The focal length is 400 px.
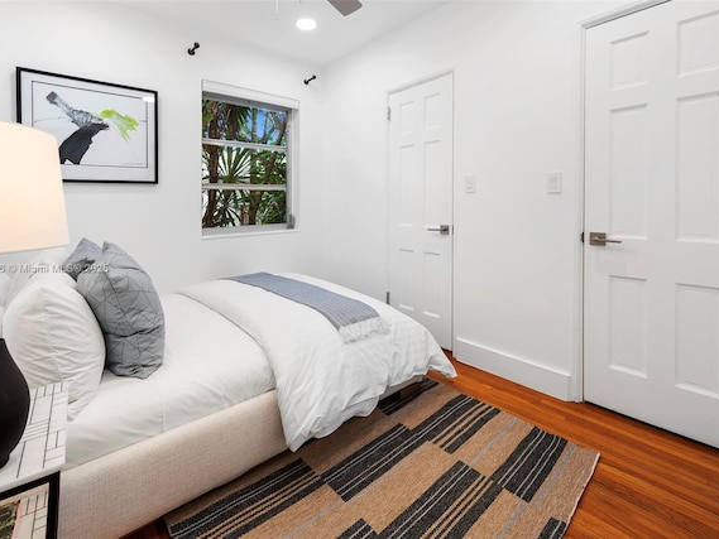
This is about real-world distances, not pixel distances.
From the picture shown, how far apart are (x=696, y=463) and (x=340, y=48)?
3.74 meters

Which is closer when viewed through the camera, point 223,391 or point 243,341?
point 223,391

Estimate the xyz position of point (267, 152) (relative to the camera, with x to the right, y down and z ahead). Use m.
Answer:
(-0.91, -1.15, 3.90)

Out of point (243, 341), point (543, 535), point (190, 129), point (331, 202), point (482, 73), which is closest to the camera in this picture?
point (543, 535)

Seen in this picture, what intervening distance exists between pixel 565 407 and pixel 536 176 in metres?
1.35

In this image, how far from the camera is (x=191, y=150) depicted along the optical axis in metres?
3.23

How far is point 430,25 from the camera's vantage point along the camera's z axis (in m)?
2.99

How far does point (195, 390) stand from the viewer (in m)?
1.48

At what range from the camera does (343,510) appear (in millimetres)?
1505

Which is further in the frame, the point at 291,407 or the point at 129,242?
the point at 129,242

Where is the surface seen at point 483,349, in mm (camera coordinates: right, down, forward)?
(858, 554, 2802)

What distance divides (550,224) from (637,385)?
38.1 inches

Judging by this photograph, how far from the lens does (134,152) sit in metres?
2.91

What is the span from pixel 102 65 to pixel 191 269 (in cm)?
158

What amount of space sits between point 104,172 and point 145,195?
312 mm

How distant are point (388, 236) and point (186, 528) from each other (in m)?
2.56

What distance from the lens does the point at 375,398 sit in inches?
74.5

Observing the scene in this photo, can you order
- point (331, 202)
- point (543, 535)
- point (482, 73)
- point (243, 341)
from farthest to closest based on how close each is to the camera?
1. point (331, 202)
2. point (482, 73)
3. point (243, 341)
4. point (543, 535)

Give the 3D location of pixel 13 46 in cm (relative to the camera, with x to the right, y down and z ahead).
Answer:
(-214, -138, 243)

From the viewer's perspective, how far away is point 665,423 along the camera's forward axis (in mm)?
2032

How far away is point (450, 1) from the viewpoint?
283cm

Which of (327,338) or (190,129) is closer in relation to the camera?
(327,338)

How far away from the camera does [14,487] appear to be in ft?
2.62
